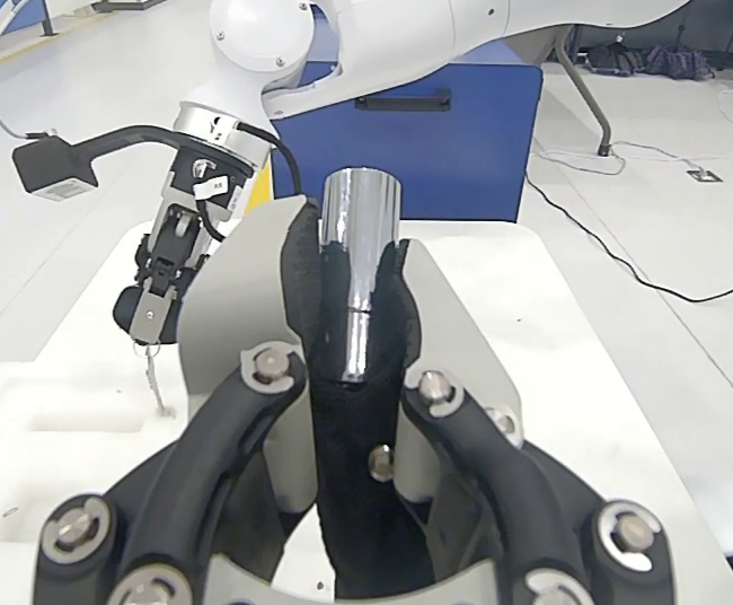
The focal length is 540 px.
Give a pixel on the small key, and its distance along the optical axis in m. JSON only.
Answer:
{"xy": [152, 377], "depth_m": 0.476}

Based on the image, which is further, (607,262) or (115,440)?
(607,262)

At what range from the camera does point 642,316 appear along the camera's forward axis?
1.64 metres

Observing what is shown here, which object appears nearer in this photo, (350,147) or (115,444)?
(115,444)

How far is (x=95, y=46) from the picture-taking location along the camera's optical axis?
13.974 feet

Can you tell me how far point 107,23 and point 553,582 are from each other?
633.4 cm

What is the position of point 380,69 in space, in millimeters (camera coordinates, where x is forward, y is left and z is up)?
(389, -11, 173)

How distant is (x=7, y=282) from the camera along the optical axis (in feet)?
5.45

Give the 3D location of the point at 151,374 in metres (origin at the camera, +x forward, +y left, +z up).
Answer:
(0.476, 0.189, -0.063)

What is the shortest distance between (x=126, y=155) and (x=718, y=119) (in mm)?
3318

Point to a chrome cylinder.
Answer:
(356, 277)

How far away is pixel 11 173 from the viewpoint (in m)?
2.29

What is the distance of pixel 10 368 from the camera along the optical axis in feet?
1.59

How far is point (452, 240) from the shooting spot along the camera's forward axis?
757mm

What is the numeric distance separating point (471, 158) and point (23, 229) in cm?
179.4

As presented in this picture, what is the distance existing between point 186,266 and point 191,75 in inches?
146.98

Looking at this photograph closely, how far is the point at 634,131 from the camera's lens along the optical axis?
2.91 m

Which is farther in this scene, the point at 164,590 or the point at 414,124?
the point at 414,124

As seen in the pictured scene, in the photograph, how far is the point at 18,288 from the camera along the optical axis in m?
1.64
